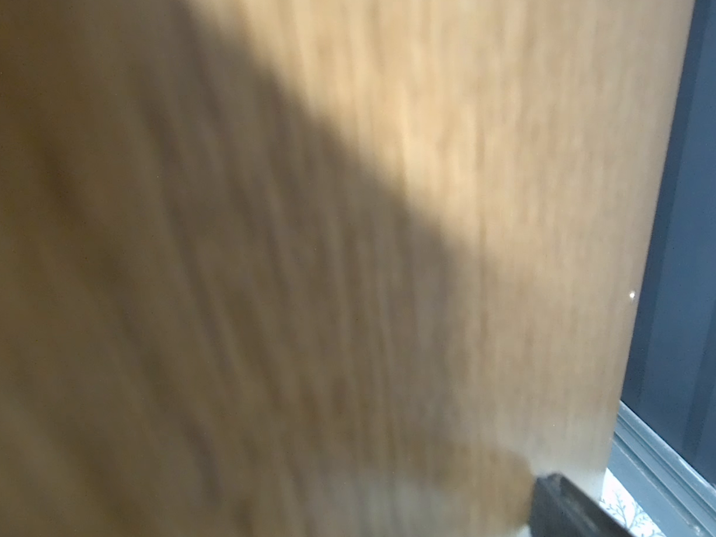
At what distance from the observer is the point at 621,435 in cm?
35.4

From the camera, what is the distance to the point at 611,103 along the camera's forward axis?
0.231 ft

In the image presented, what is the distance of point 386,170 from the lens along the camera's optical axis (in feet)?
0.158

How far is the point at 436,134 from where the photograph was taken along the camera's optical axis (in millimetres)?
50

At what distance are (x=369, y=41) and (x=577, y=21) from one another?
3.6 cm

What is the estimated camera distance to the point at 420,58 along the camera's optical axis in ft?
0.153

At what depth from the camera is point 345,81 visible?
0.044 meters

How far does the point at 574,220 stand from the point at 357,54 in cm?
5.1

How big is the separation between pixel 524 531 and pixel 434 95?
9.9 cm

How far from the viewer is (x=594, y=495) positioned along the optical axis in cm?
11.9

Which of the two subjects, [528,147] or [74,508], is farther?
[528,147]

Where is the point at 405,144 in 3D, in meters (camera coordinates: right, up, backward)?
(0.006, 0.014, -0.049)

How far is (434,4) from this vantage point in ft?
0.150

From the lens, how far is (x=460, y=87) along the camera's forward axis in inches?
1.98

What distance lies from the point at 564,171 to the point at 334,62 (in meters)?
0.045

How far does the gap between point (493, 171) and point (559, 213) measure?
2.1 cm

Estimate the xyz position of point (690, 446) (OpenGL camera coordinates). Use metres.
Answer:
(0.275, -0.137, -0.332)

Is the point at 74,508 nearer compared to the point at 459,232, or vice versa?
the point at 74,508

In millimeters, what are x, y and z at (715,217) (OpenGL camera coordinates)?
(252, 33, -283)

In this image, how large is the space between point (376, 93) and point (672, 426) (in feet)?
1.414
